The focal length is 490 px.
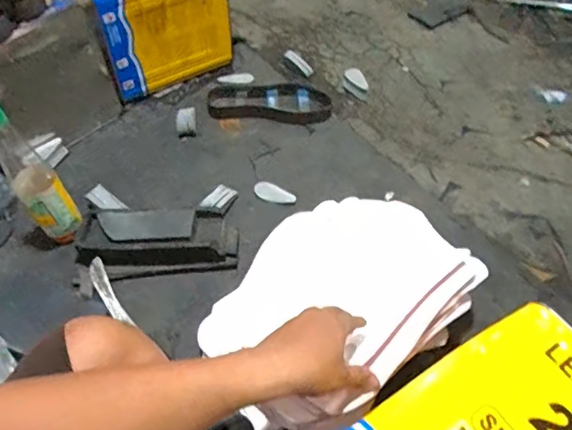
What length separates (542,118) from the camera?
951 millimetres

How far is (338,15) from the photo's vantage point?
46.57 inches

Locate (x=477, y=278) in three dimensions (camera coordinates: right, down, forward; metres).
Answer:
(0.234, 0.077, 0.592)

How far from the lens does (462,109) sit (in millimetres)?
972

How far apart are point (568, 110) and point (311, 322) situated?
79.3 centimetres

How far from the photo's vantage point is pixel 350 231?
64.0cm

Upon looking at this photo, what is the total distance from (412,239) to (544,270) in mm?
268

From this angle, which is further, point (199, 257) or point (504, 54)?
point (504, 54)

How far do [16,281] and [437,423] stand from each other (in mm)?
646

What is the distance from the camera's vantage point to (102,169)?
2.804ft

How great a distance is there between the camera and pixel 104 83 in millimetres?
916

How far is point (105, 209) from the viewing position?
0.76 m

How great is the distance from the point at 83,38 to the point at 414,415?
783 mm

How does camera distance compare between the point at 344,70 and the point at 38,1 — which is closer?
the point at 38,1

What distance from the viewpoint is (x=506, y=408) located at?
1.319 feet

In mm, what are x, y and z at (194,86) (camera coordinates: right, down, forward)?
(-189, -266, 1008)

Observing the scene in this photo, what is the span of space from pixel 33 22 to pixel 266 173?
1.425ft

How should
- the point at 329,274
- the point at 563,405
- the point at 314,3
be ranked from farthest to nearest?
the point at 314,3, the point at 329,274, the point at 563,405

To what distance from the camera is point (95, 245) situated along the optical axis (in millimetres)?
711

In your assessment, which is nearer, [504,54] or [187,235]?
[187,235]

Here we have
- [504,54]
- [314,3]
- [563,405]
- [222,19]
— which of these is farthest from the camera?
[314,3]

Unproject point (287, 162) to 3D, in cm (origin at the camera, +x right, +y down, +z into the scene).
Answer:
(0.3, -9.5, 87.8)

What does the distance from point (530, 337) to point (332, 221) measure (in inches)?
11.34
